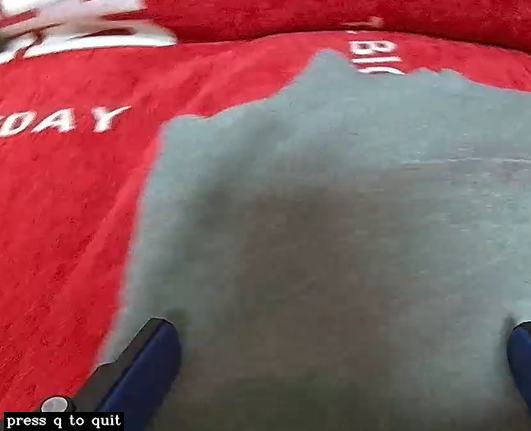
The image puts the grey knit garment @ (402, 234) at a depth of 12.9 cm.
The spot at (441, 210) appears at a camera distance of 13.4 cm.
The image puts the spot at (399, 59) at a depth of 25.6 cm.
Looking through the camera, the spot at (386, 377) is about 9.9 cm away.
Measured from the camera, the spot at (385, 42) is 27.5 cm away.
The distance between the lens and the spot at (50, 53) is 33.6 cm.
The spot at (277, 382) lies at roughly 10.3 cm from the camera.
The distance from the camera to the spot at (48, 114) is 27.1 cm.
